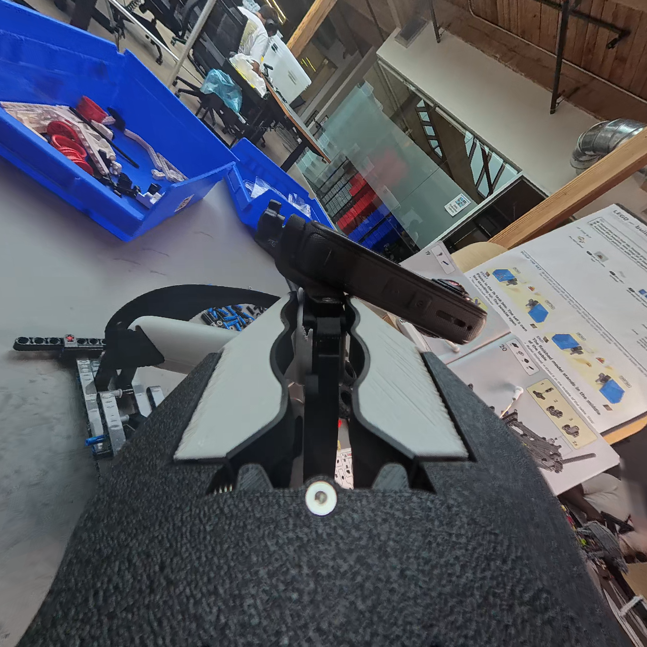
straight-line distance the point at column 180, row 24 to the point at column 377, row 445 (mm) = 4553
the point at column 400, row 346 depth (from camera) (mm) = 98
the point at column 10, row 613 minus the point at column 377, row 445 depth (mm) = 68
